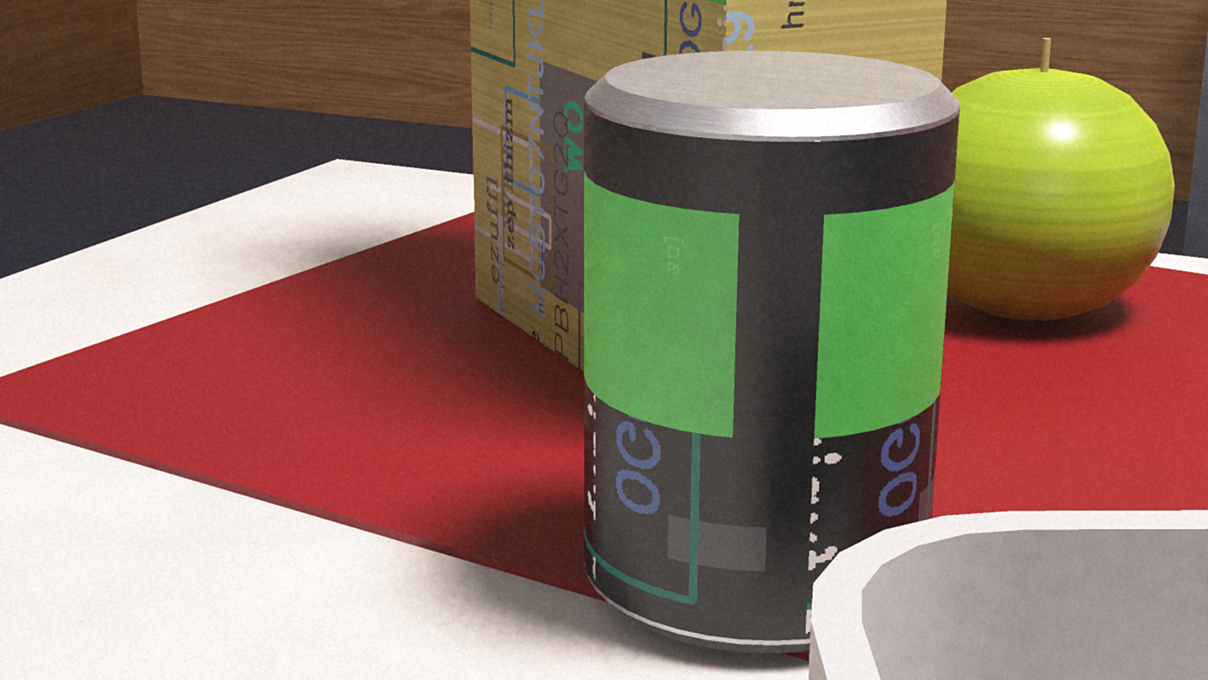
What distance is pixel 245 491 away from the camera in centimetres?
43.3

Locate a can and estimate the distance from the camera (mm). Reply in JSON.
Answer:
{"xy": [758, 330], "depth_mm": 328}

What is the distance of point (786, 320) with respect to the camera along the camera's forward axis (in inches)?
12.89

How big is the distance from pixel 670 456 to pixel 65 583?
14.2 cm

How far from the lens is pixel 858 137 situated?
1.047ft

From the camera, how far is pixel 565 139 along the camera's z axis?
50.1cm

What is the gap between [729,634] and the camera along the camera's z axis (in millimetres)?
349

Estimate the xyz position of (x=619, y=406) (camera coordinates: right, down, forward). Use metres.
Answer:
(0.003, 0.013, 0.349)

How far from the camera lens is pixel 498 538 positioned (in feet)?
1.330

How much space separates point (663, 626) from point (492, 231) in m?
0.229

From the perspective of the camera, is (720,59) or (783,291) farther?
(720,59)

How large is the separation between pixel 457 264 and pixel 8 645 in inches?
11.16

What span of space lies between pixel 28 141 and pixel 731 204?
438.9 cm

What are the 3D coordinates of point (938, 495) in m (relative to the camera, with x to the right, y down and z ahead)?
(0.081, 0.038, 0.429)

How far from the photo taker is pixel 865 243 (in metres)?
0.326

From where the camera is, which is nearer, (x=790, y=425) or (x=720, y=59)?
(x=790, y=425)

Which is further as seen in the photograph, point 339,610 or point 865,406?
point 339,610

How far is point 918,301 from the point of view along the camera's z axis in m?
0.339
